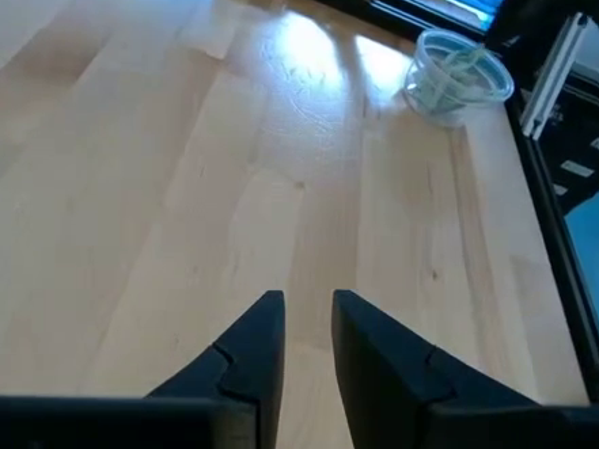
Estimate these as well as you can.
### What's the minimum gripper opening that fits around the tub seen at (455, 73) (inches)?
4.0 inches

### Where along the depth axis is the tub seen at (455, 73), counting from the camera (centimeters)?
45.2 centimeters

